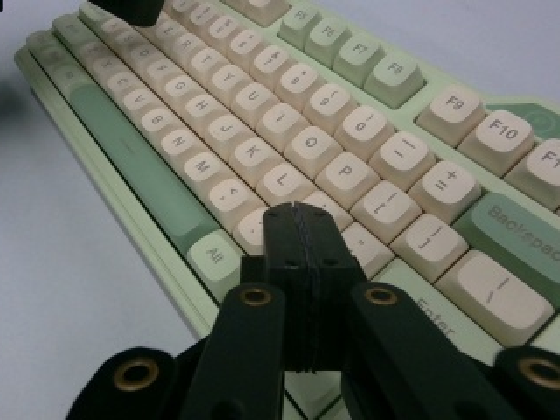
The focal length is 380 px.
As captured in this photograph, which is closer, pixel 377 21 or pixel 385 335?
pixel 385 335

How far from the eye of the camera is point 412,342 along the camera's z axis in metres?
0.06

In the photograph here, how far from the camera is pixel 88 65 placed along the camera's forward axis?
7.93 inches

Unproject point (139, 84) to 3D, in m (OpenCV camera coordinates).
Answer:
(-0.071, -0.063, 0.187)

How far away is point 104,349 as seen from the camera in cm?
14.9

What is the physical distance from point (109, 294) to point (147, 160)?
6.1 cm

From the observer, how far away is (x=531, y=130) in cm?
13.0

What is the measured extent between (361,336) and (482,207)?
0.08m

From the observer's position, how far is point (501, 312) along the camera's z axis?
0.11 metres

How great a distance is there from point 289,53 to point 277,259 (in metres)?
0.14

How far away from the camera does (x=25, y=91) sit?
0.24 m

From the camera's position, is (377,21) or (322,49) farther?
(377,21)

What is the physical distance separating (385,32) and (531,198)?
14.0cm

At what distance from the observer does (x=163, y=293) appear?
158 millimetres

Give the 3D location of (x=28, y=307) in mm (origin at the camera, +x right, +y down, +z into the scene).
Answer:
(-112, 43, 163)

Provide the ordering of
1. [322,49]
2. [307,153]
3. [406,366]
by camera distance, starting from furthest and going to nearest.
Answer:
[322,49], [307,153], [406,366]

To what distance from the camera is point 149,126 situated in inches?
6.65
